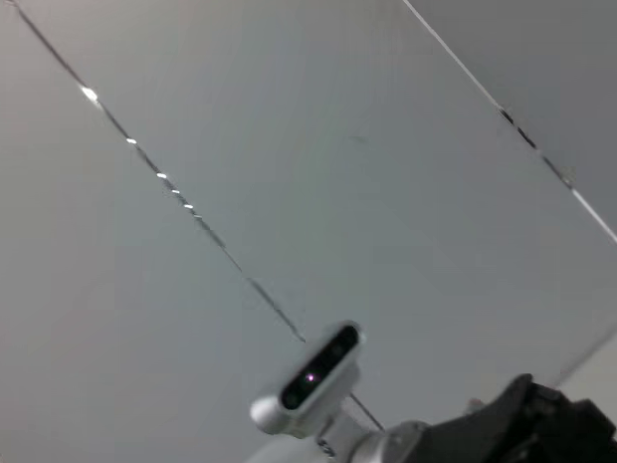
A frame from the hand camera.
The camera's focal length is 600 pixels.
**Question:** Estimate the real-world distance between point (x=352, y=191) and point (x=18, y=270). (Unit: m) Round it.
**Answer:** around 0.45 m

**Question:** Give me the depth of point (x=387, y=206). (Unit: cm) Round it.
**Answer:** around 82 cm

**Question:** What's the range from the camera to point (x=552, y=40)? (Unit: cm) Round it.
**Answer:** around 70 cm

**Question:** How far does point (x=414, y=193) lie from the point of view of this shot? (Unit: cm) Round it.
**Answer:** around 82 cm

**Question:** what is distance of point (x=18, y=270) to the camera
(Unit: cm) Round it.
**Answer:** around 79 cm

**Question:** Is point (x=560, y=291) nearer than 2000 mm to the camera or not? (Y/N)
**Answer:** Y

